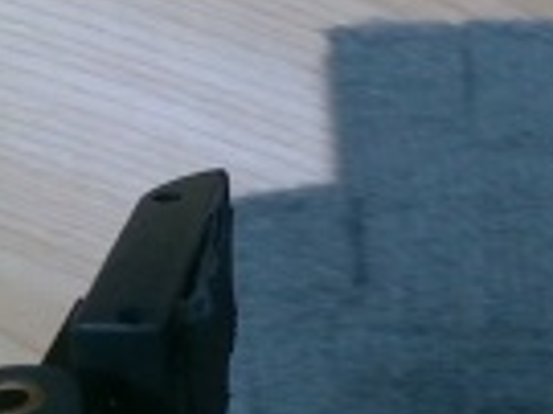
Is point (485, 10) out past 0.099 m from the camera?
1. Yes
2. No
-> 1
